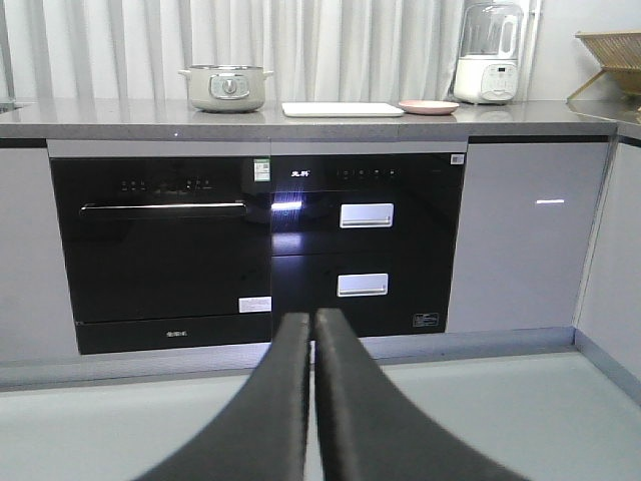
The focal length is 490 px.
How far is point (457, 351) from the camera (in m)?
1.741
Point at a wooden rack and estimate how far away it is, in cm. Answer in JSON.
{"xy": [612, 50], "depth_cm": 191.3}
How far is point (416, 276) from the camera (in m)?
1.610
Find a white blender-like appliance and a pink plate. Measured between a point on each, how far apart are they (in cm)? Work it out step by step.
White blender-like appliance: at (488, 56), depth ≈ 185.2 cm
Pink plate: at (428, 105), depth ≈ 166.9 cm
Offset in the image plane ≈ 34.6 cm
Depth offset = 185.2 − 166.9 = 18.3 cm
Straight-line distance = √(offset in the image plane² + depth offset²) = √(34.6² + 18.3²) = 39.1 cm
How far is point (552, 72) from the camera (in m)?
2.080
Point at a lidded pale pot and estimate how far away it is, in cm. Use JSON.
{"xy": [227, 88], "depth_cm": 150.1}
